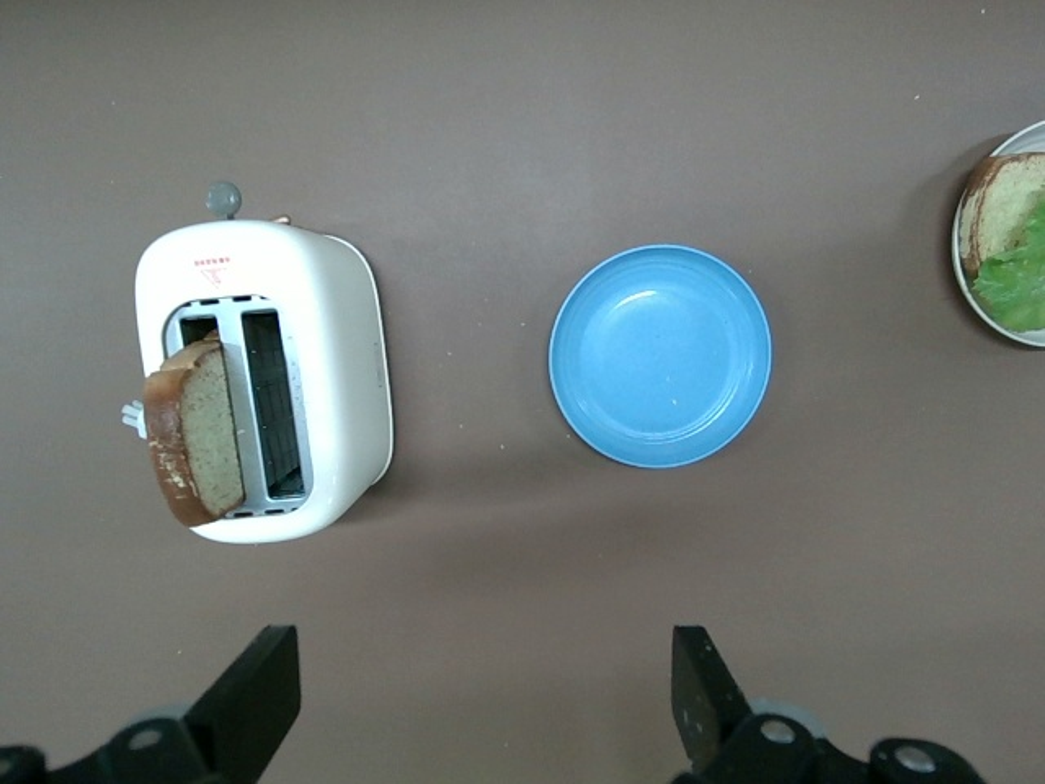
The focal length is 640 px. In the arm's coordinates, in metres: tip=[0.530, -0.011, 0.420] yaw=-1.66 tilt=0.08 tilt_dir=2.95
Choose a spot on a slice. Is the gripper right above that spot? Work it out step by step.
Slice: at (188, 433)
Where the gripper would land: (520, 388)
Gap right in the picture: about -0.188 m
Gap up in the picture: about 0.011 m (measured in the arm's xy plane; from this camera angle, the point appears below the landing spot)
Picture right, in the arm's axes = (cos(yaw), sin(yaw)) = (cos(-1.66), sin(-1.66)) = (-0.089, -0.996)
Picture up, in the arm's axes = (-sin(yaw), cos(yaw)) = (0.996, -0.089)
Move = gap right * picture right + gap up * picture up = -0.188 * (-0.089, -0.996) + 0.011 * (0.996, -0.089) = (0.028, 0.186) m
Target = tip + move = (0.530, -0.011) + (0.028, 0.186) = (0.558, 0.175) m
Distance to move = sqrt(0.028^2 + 0.186^2) = 0.188 m
Lined up (within 0.02 m)? 0.188 >= 0.02, so no
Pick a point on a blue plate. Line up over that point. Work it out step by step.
Blue plate: at (660, 356)
Where the gripper would land: (520, 388)
Gap right in the picture: about 0.129 m
Gap up in the picture: about 0.027 m
Picture right, in the arm's axes = (cos(yaw), sin(yaw)) = (cos(-1.66), sin(-1.66)) = (-0.089, -0.996)
Picture up, in the arm's axes = (-sin(yaw), cos(yaw)) = (0.996, -0.089)
Move = gap right * picture right + gap up * picture up = 0.129 * (-0.089, -0.996) + 0.027 * (0.996, -0.089) = (0.015, -0.131) m
Target = tip + move = (0.530, -0.011) + (0.015, -0.131) = (0.545, -0.142) m
Distance to move = sqrt(0.015^2 + (-0.131)^2) = 0.132 m
Lined up already (within 0.02 m)? 0.132 >= 0.02, so no
